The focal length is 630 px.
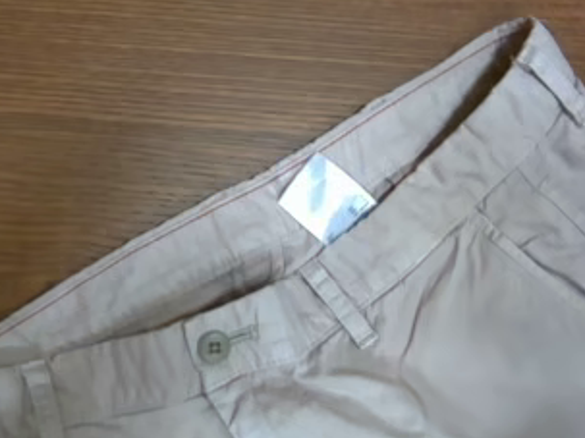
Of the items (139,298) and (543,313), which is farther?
(543,313)

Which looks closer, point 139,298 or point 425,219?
point 139,298

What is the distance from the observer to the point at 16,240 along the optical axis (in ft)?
1.049

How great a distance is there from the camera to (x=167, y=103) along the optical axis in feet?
1.139

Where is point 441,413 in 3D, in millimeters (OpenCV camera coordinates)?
(82, 110, 363)

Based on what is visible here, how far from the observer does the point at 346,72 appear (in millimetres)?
374

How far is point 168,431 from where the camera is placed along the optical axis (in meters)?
0.318

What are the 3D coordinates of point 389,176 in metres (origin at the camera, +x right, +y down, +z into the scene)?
(0.053, -0.024, 0.374)

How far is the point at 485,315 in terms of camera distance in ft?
1.240

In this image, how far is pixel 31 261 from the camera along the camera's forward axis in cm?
32.1

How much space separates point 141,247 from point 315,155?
0.110 meters

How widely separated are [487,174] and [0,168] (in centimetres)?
26.9

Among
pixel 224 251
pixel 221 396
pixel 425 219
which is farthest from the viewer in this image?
pixel 425 219

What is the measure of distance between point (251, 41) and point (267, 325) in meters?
0.159

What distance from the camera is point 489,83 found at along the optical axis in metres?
0.389

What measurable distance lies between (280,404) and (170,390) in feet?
0.190

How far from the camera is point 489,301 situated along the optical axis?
379 mm

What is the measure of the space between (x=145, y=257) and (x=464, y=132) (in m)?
0.187

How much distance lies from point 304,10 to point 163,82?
91 millimetres

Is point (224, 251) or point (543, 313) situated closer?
point (224, 251)

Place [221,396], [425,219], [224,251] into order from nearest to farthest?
1. [221,396]
2. [224,251]
3. [425,219]

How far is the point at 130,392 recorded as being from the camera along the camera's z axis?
1.038ft

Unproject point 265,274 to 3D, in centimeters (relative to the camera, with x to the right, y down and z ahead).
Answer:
(-1.6, 3.1, 35.1)
